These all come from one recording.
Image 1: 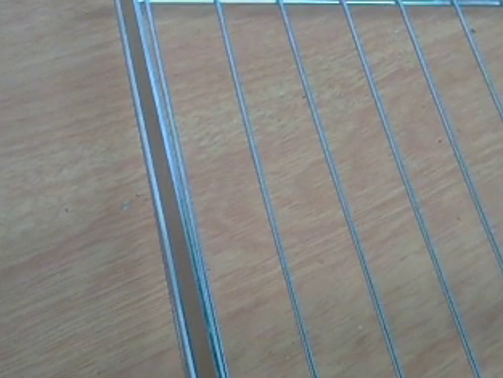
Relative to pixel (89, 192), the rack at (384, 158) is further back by five centimetres.
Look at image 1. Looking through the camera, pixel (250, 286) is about twenty-four centimetres away.
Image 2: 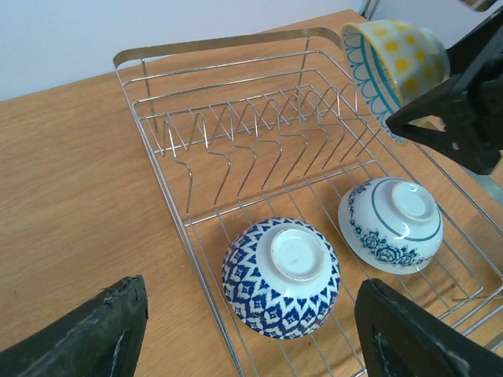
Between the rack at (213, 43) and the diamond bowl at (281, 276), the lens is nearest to the diamond bowl.
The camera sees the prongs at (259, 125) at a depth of forty-six centimetres.
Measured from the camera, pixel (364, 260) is thirty-three centimetres away.
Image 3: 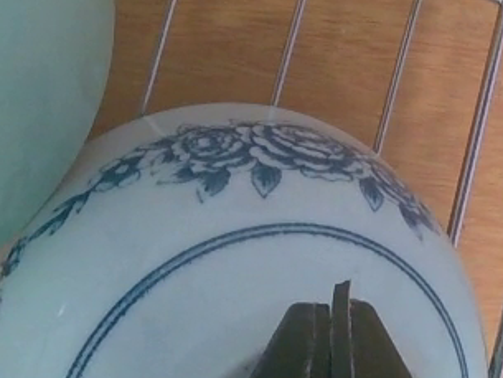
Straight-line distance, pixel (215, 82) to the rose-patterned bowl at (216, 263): eight centimetres.
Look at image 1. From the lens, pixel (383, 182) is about twenty-eight centimetres away.
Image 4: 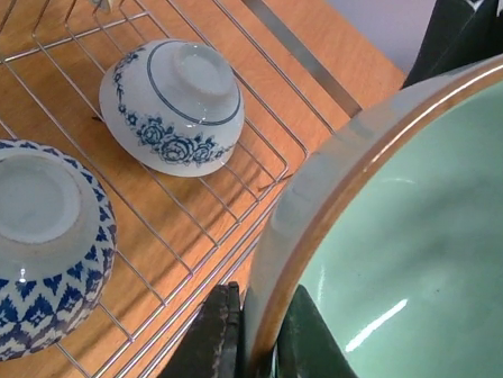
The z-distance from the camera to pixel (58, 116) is thirty-three centimetres.
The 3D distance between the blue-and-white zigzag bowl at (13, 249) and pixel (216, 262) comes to seventeen centimetres.
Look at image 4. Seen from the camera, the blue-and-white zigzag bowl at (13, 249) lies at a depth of nineteen centimetres.
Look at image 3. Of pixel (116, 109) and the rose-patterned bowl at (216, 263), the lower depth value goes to the rose-patterned bowl at (216, 263).
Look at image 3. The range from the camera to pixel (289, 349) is eight centimetres.
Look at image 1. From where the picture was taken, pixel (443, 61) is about thirty-three centimetres away.
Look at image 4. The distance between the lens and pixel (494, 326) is fourteen centimetres.
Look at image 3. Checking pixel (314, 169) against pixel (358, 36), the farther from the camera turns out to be pixel (358, 36).
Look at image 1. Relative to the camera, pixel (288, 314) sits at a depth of twenty-four centimetres.
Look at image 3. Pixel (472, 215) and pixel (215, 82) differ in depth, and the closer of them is pixel (215, 82).
